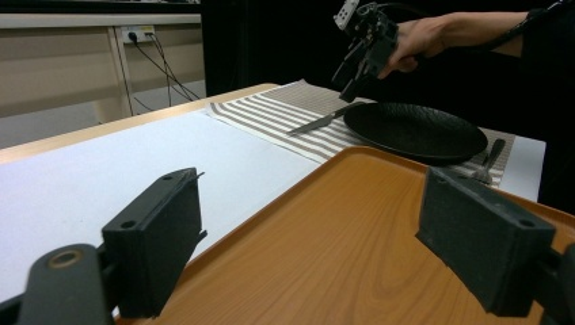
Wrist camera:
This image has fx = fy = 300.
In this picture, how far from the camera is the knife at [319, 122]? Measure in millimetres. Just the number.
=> 493
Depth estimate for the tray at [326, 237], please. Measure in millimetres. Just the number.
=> 264
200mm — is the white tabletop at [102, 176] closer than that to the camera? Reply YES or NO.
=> NO
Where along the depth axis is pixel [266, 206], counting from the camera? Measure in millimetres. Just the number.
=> 283
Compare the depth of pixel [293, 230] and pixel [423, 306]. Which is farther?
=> pixel [293, 230]
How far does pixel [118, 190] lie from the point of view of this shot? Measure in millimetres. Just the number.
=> 315
